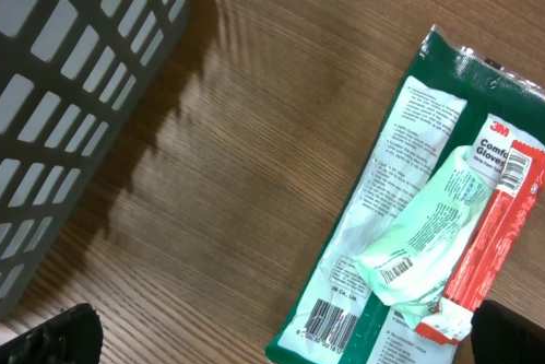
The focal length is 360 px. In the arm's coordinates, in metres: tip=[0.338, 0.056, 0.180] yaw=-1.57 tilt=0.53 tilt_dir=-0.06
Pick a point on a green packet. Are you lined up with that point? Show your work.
Green packet: at (345, 344)
Spot straight below the gripper: (278, 257)
Offset right in the image ≈ 0.052 m
Offset up in the image ≈ -0.064 m
Image right, in the arm's axes = (cos(yaw), sin(yaw)) = (cos(-1.57), sin(-1.57)) = (0.001, -1.000)
Image up, in the arm's axes = (-sin(yaw), cos(yaw)) = (1.000, 0.001)
Move = offset right * image right + offset up * image up = 0.052 * (0.001, -1.000) + (-0.064) * (1.000, 0.001) = (-0.064, -0.052) m
Goal = tip + move = (0.338, 0.056) + (-0.064, -0.052) = (0.274, 0.004) m
Length of the move = sqrt((-0.064)^2 + (-0.052)^2) = 0.082 m
Lined up (within 0.02 m)? 0.082 >= 0.02, so no
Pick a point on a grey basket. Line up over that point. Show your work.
Grey basket: at (49, 63)
Spot straight below the gripper: (278, 257)
Offset right in the image ≈ -0.113 m
Offset up in the image ≈ 0.101 m
Image right, in the arm's axes = (cos(yaw), sin(yaw)) = (cos(-1.57), sin(-1.57)) = (0.001, -1.000)
Image up, in the arm's axes = (-sin(yaw), cos(yaw)) = (1.000, 0.001)
Move = offset right * image right + offset up * image up = -0.113 * (0.001, -1.000) + 0.101 * (1.000, 0.001) = (0.101, 0.113) m
Goal = tip + move = (0.338, 0.056) + (0.101, 0.113) = (0.439, 0.169) m
Length of the move = sqrt(0.101^2 + 0.113^2) = 0.152 m
Already lined up (within 0.02 m)? 0.152 >= 0.02, so no
